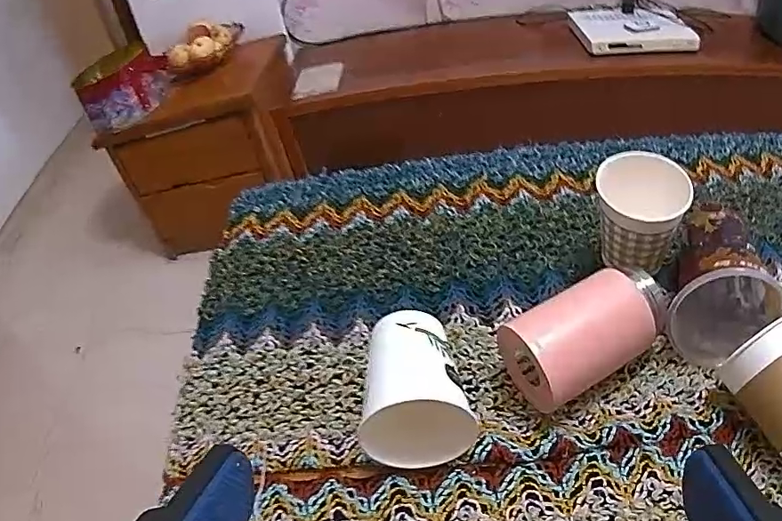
Would a gripper nudging the pink cup straight to the image's vertical midline push it left or right?
A: left
B: right
A
Suppose the planner mirrors the frame horizontally. Which side, left or right, holds the pink cup?
A: right
B: left
B
